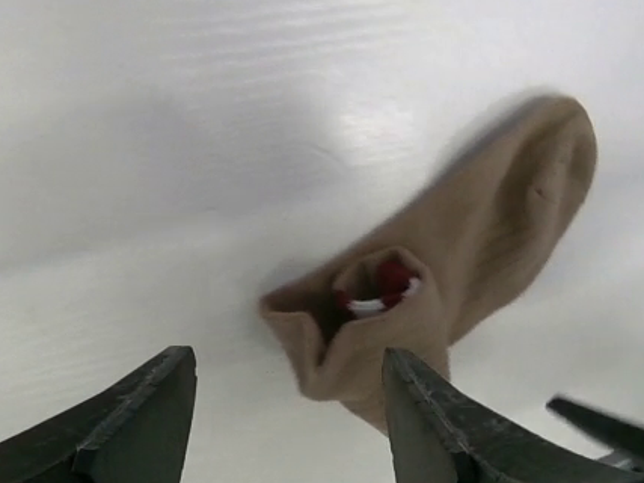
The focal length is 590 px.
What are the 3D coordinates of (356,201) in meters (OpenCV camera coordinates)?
(0.012, -0.014, 0.216)

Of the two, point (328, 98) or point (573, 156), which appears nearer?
point (328, 98)

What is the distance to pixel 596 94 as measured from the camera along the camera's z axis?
244 millimetres

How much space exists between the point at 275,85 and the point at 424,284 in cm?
8.4

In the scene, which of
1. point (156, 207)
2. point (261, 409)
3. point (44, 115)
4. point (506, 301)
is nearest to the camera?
point (44, 115)

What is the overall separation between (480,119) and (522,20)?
36 mm

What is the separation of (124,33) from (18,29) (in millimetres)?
26

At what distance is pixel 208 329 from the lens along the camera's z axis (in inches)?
8.31

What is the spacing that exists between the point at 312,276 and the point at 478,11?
0.353ft

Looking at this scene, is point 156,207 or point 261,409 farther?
point 261,409

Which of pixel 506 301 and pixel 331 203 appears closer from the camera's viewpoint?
pixel 331 203

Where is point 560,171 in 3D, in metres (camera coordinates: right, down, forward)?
(0.094, -0.027, 0.237)

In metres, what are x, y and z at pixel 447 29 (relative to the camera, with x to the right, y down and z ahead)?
(0.042, -0.071, 0.205)

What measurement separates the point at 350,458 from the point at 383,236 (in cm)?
11.3

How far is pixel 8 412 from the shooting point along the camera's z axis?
0.626 feet

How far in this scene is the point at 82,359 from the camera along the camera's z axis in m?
0.195

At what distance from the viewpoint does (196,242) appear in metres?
0.196

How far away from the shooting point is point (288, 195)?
0.204 m

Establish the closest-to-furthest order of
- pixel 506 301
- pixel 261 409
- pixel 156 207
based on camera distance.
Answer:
pixel 156 207 → pixel 261 409 → pixel 506 301

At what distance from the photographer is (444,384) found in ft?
0.367

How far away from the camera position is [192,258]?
0.649 feet

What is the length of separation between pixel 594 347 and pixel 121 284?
0.248 m

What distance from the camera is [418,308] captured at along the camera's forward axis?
205mm
